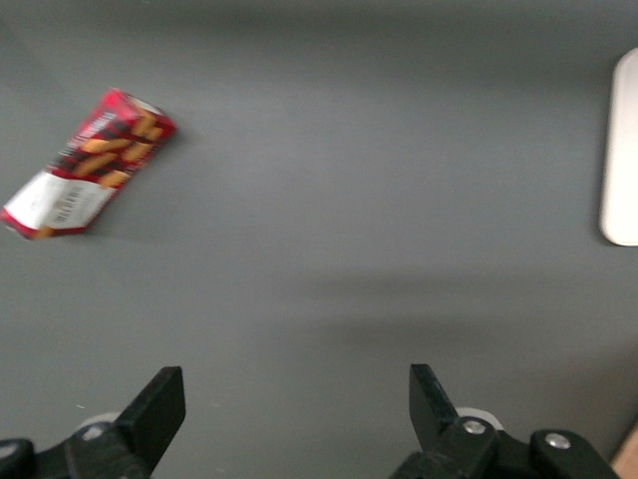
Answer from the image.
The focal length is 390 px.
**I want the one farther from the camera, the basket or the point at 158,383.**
I can't see the basket here.

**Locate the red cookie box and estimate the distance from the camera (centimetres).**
89,164, 46.9 cm

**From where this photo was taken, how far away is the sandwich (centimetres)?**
I can't see the sandwich here.

